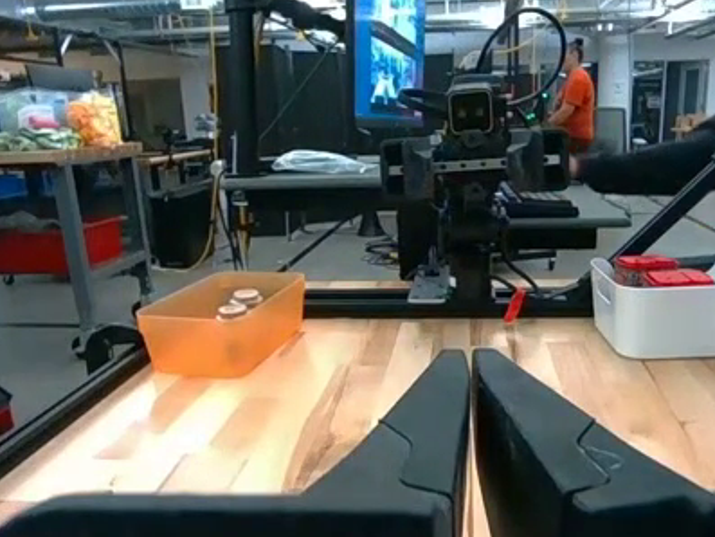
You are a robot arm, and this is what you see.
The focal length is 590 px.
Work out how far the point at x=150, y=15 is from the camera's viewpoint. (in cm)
Approximately 503.2 cm
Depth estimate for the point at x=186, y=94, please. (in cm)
Approximately 519.7 cm
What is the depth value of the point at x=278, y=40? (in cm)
Approximately 139.0 cm
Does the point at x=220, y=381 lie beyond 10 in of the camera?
Yes
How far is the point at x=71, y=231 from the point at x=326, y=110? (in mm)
Approximately 2182 mm
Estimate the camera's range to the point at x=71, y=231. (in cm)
Approximately 311.6 cm
